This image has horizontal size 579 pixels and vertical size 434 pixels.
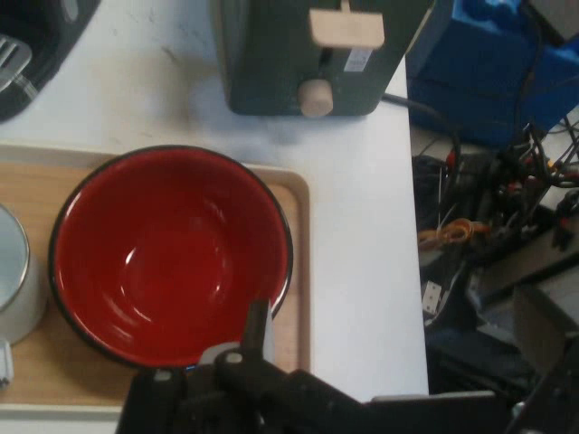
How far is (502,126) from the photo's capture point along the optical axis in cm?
111.7

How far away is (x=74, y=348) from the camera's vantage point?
374mm

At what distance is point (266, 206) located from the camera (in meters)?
0.386

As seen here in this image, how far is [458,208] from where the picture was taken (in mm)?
808

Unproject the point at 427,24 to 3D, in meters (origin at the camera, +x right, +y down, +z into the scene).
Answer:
(0.269, -0.377, 1.083)

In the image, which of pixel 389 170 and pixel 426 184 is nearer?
pixel 389 170

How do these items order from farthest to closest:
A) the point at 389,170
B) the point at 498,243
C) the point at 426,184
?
the point at 426,184 → the point at 498,243 → the point at 389,170

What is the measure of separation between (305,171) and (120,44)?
0.199 metres

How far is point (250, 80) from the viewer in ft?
1.425

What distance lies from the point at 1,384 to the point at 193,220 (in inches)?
6.36

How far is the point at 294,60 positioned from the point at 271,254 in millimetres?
150

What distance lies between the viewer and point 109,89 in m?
0.469

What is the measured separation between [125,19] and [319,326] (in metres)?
0.324

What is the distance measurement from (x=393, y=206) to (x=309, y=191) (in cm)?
8.2

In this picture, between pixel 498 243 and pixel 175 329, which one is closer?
pixel 175 329

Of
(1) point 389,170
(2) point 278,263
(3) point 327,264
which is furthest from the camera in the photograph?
(1) point 389,170

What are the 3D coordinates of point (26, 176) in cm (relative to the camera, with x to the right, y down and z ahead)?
(-20.0, -3.0, 42.0)

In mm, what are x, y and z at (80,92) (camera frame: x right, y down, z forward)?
(-176, -104, 462)

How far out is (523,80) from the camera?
1010mm

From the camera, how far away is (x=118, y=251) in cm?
38.9

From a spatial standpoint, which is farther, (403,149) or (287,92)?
(403,149)

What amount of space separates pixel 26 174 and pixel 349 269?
262mm

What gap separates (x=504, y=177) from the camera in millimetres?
775
